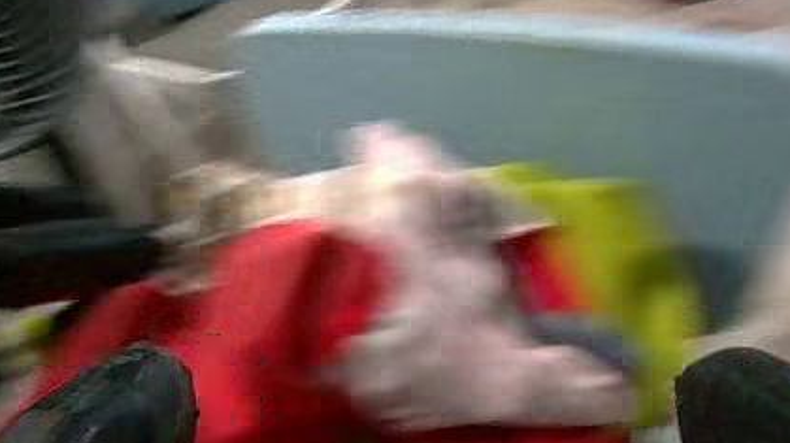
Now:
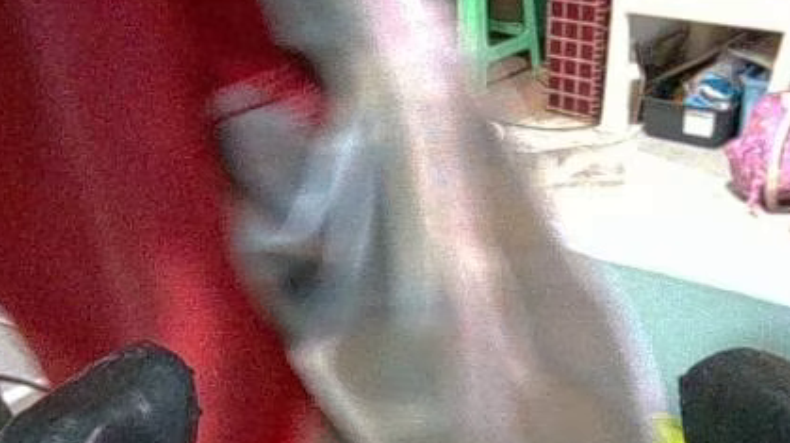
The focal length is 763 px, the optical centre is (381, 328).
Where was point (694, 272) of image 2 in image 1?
[546, 28]
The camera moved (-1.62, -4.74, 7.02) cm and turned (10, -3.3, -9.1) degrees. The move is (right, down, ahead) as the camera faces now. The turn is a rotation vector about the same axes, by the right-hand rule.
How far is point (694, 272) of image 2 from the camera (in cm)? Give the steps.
In image 1: (546, 28)
Lens distortion: small
With the camera's turn undone = (546, 28) rotated by (-10, 3.3, 9.1) degrees = (617, 201)
Shift in x = 617 − 694 = -77 px
Pixels from centre = 617 − 381 = 236 px
Depth = (focal length × move right − pixels from centre × move ahead) / shift = (763 × (-1.62) − 236 × 7.02) / (-77) = (-1236.06 − 1656.72) / (-77) = -2892.78 / (-77) = 37.6 cm
